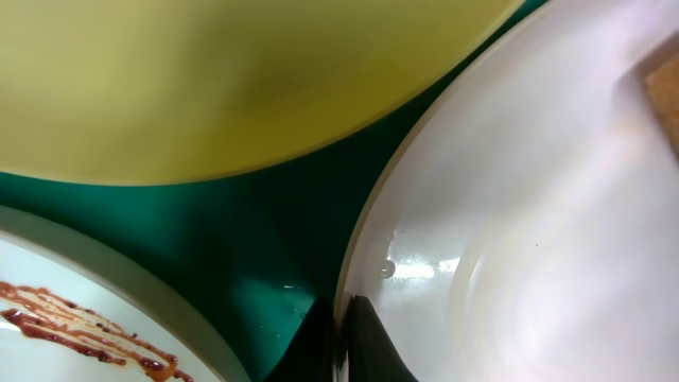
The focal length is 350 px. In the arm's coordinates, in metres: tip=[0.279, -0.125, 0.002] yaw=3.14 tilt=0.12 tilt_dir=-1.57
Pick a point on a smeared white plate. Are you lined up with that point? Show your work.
Smeared white plate: pixel (44, 260)
Where the gripper would land: (338, 297)
Gap right in the picture ~ -0.071 m
Gap up in the picture ~ 0.020 m
Picture right, in the arm's axes = (cos(yaw), sin(yaw)) = (cos(3.14), sin(3.14)) = (-1.000, 0.002)
Picture up, in the arm's axes = (-sin(yaw), cos(yaw)) = (-0.002, -1.000)
Move = gap right * picture right + gap up * picture up = -0.071 * (-1.000, 0.002) + 0.020 * (-0.002, -1.000) = (0.071, -0.020) m
Target = tip + move = (0.279, -0.125) + (0.071, -0.020) = (0.350, -0.145) m
Length of the move = sqrt(0.071**2 + (-0.020)**2) = 0.074 m
Lined up (within 0.02 m)? 0.074 >= 0.02, so no
